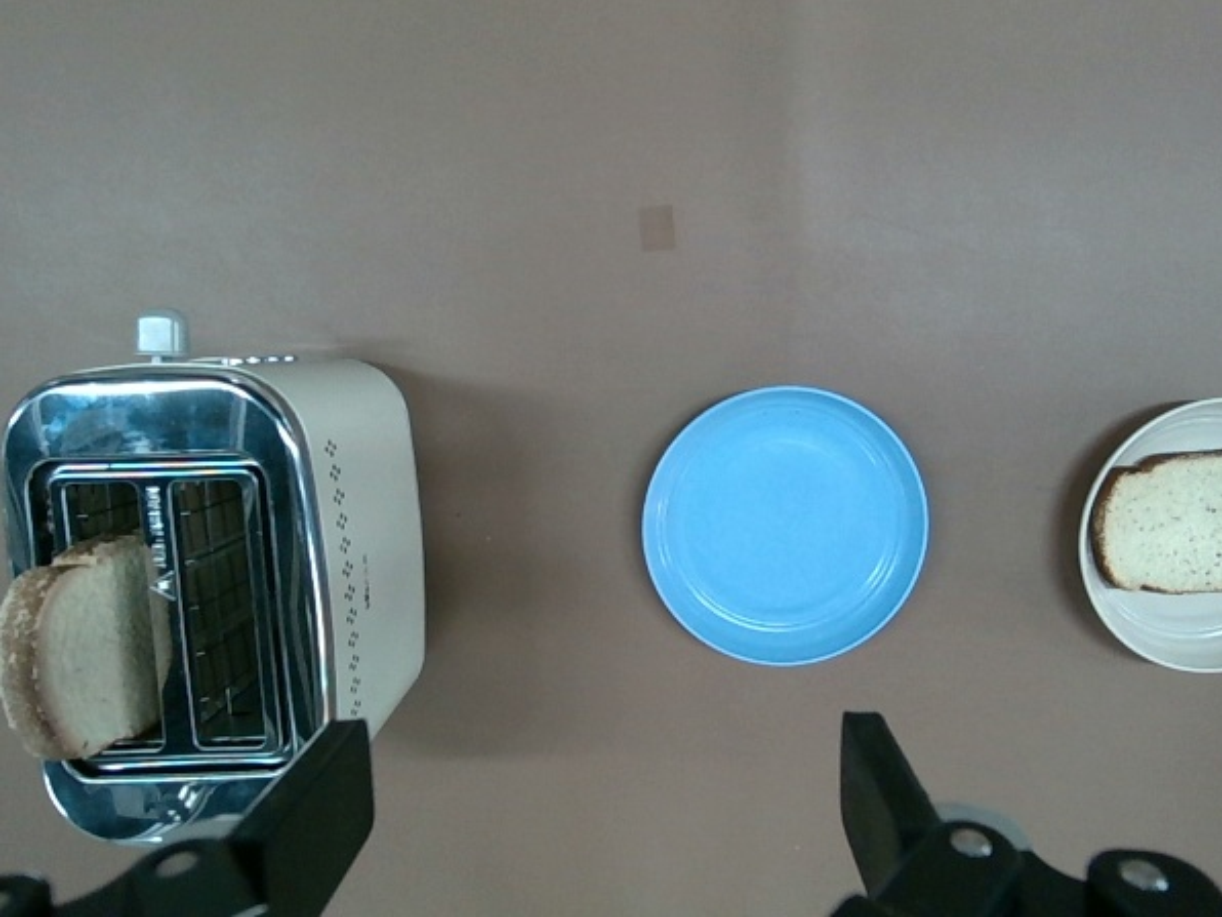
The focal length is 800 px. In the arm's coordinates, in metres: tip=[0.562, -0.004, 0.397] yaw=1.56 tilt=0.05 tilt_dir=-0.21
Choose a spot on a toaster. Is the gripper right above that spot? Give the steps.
Toaster: at (310, 550)
Spot straight below the gripper: (654, 445)
Gap right in the image ≈ -0.167 m
Gap up in the image ≈ -0.023 m
Image right, in the arm's axes = (cos(yaw), sin(yaw)) = (cos(1.56), sin(1.56)) = (0.011, 1.000)
Image up, in the arm's axes = (-sin(yaw), cos(yaw)) = (-1.000, 0.011)
Move = gap right * image right + gap up * image up = -0.167 * (0.011, 1.000) + (-0.023) * (-1.000, 0.011) = (0.021, -0.167) m
New position = tip + move = (0.562, -0.004) + (0.021, -0.167) = (0.583, -0.171) m
Length of the move = sqrt(0.021^2 + (-0.167)^2) = 0.168 m
Lined up (within 0.02 m)? 0.168 >= 0.02, so no
